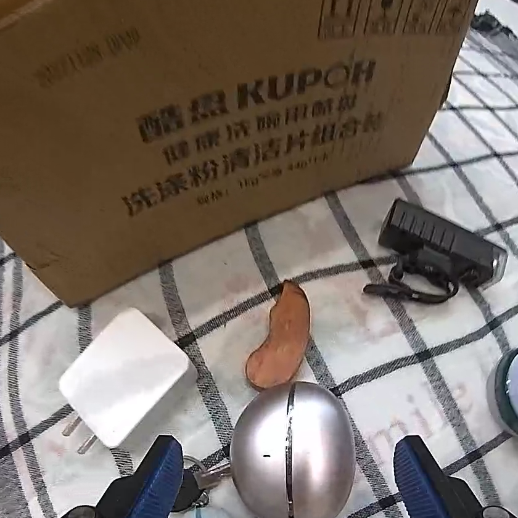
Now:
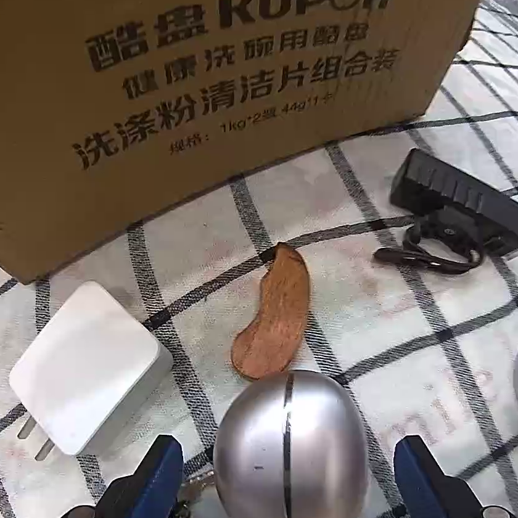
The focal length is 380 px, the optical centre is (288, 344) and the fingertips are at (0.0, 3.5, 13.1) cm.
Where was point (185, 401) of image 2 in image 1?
[207, 407]
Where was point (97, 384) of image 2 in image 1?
[135, 391]
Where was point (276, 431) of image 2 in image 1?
[280, 432]
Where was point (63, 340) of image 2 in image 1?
[106, 354]
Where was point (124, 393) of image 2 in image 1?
[158, 399]
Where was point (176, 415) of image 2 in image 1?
[199, 418]
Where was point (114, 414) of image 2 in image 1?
[148, 416]
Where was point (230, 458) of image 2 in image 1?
[243, 454]
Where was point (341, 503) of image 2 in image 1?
[334, 493]
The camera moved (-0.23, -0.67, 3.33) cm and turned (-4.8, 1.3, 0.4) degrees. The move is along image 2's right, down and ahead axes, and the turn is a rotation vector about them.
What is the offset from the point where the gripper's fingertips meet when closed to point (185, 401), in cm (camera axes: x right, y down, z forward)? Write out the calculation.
Same point in image 1: (207, 407)
Lens distortion: small
Corrected for the turn = (207, 407) rotated by (4.8, -1.3, -0.4) degrees = (199, 375)
Parallax in y = 375 - 401 = -26 px
Pixels from centre = 375 - 344 = 31 px
Depth = (focal length × move down - pixels from centre × move ahead) / parallax = (380 × (-0.67) - 31 × 3.33) / (-26) = (-254.6 - 103.23) / (-26) = -357.83 / (-26) = 13.8 cm
Right of the camera = (x - centre x) × depth / focal length = (185 - 288) × 13.8 / 380 = -3.7 cm
Down from the camera = (y - centre y) × depth / focal length = (401 - 344) × 13.8 / 380 = 2.1 cm
Offset = (right, down, depth) - fingertips = (-3.7, 2.1, 13.8) - (0.0, 3.5, 13.1) = (-3.7, -1.4, 0.7) cm
Between the fingers? maybe
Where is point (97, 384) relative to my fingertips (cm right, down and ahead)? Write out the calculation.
Same point in image 1: (135, 391)
Lens distortion: too large to triangulate
Depth ≈ 11.8 cm
Right of the camera ≈ -6.5 cm
Down from the camera ≈ 1.4 cm
Offset = (right, down, depth) - fingertips = (-6.5, 1.4, 11.8) - (0.0, 3.5, 13.1) = (-6.5, -2.1, -1.3) cm
Between the fingers? no
